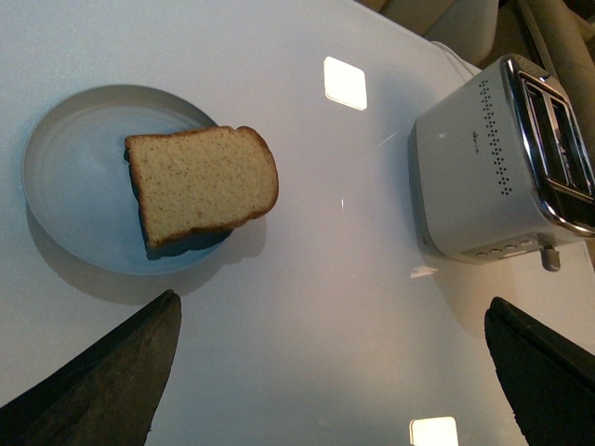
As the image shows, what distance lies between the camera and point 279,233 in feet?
1.356

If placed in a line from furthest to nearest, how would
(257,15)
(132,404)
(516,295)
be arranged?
1. (516,295)
2. (257,15)
3. (132,404)

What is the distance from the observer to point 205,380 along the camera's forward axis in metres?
0.330

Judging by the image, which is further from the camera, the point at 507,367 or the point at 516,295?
the point at 516,295

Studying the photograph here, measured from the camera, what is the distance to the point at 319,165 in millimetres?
479

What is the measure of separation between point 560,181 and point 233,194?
34.8cm

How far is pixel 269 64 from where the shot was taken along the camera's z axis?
0.497 meters

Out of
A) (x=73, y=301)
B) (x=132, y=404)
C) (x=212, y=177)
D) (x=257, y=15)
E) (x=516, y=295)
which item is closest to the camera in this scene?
(x=132, y=404)

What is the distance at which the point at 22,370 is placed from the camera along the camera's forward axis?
271 mm

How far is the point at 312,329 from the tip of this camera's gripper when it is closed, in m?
0.309

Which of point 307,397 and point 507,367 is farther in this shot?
point 307,397

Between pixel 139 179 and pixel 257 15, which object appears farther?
pixel 257 15

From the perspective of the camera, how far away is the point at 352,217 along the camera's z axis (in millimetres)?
477

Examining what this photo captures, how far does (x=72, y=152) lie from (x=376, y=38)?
0.530m

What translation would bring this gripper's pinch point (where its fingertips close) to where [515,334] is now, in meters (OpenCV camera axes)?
(0.043, 0.004, -0.015)

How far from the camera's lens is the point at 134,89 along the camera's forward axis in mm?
368

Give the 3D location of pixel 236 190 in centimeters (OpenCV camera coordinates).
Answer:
(-5.8, -3.6, 35.9)

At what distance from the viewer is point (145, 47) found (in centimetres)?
41.0

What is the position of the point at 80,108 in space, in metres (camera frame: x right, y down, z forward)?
(-0.203, -0.113, 0.344)

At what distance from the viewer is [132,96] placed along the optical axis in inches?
14.58

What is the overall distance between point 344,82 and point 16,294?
484 millimetres

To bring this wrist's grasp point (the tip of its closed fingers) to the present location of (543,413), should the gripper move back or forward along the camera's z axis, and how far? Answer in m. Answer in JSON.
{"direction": "back", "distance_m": 0.022}

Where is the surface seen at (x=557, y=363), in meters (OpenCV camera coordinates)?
(0.053, 0.028, 0.075)

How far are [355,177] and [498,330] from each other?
421mm

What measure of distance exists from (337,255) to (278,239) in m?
0.082

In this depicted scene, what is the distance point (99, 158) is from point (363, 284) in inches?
12.49

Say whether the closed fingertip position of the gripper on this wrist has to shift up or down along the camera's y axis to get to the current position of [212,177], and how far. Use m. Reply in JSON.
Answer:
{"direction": "up", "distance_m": 0.070}
